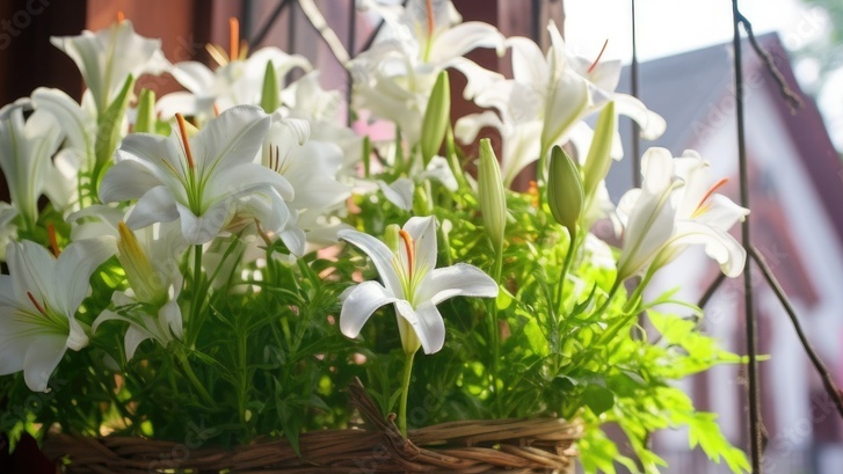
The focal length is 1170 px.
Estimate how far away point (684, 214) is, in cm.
79.9
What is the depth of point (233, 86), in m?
0.917
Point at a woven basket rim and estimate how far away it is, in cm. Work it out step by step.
Pixel: (400, 444)
Opposite edges: (43, 449), (581, 430)
Size in the image = √((581 − 43)² + (449 − 430)²) = 538 px
Real size ≈ 33.9 cm
Depth = focal length × real size / size in the image = 1170 × 33.9 / 538 = 73.7 cm
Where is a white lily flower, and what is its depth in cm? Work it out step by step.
Pixel: (550, 103)
Opposite edges: (457, 122), (640, 101)
Size in the image = √((640 − 457)² + (122 − 101)²) = 184 px
Real size ≈ 13.3 cm
Depth = focal length × real size / size in the image = 1170 × 13.3 / 184 = 84.6 cm
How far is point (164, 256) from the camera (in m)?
0.742
